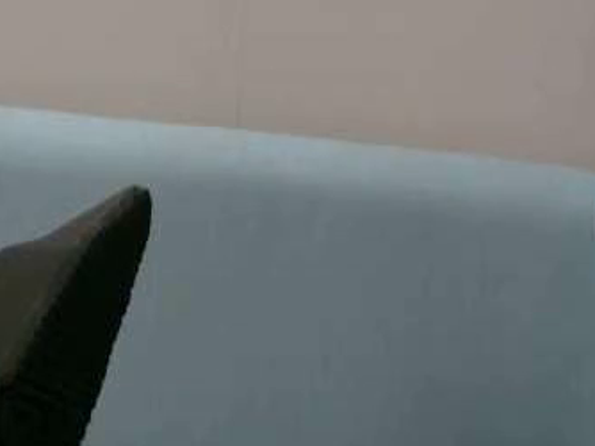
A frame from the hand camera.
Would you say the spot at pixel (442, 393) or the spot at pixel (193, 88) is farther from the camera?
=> the spot at pixel (193, 88)
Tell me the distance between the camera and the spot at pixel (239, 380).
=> ~34.9 cm
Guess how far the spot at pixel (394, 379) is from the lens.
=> ~36.2 cm
